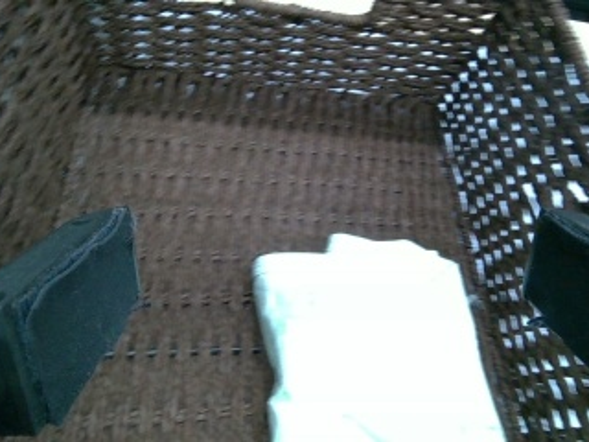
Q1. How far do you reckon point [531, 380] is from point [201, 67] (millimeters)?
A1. Approx. 279 millimeters

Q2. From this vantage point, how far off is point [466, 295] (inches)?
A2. Approx. 9.8 inches

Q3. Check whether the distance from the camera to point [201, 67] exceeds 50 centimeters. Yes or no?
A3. No

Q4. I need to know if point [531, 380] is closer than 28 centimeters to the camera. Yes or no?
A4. Yes

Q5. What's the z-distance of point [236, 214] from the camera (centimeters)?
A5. Approx. 24.6 centimeters

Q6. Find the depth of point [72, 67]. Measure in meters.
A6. Approx. 0.232 meters

